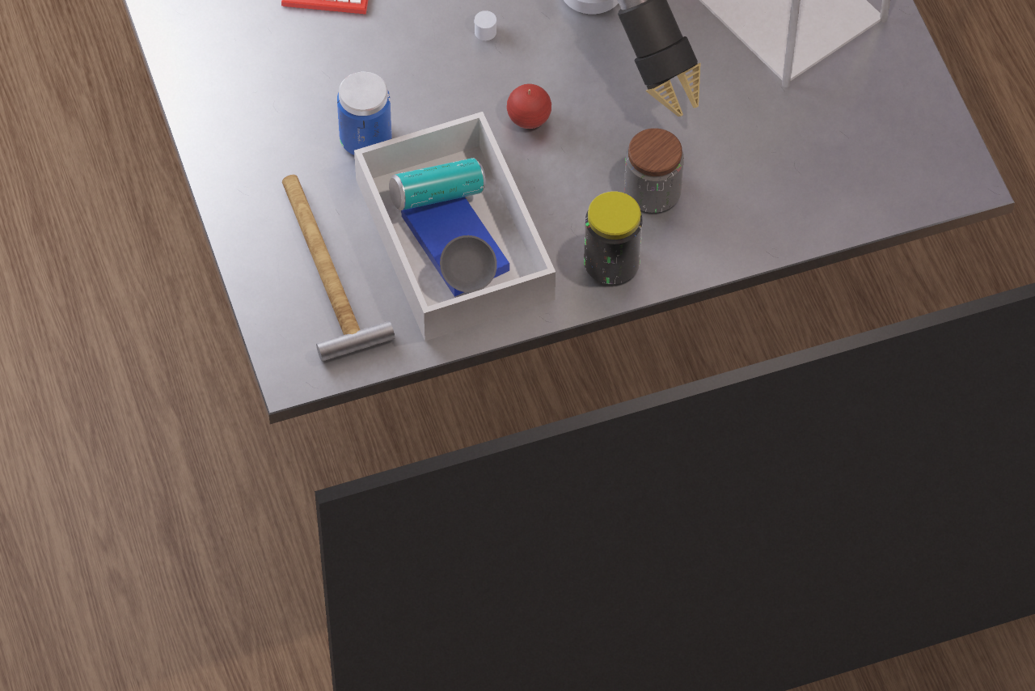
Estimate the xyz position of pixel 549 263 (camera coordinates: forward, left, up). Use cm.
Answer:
(491.1, -4.6, 11.7)

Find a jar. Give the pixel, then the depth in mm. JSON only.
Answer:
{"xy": [654, 170], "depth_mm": 4958}

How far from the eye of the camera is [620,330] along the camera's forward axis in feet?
19.029

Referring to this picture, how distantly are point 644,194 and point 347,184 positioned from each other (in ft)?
1.451

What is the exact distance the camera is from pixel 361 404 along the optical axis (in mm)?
5721

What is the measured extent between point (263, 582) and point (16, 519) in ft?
1.387

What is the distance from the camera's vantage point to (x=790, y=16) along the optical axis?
5.026 metres

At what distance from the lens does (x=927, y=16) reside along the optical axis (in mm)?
6153

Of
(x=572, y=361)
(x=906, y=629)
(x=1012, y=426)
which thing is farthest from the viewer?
(x=572, y=361)

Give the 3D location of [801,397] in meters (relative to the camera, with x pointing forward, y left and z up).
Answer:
(4.648, -0.385, -0.071)

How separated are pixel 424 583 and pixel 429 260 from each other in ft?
1.719

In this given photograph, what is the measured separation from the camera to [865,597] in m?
5.254

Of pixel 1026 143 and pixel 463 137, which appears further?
pixel 1026 143

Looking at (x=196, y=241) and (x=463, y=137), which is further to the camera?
(x=196, y=241)

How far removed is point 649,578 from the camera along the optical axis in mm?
4952

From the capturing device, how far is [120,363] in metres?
5.761

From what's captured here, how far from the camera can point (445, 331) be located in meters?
4.927

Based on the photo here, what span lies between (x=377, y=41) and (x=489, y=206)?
349 mm
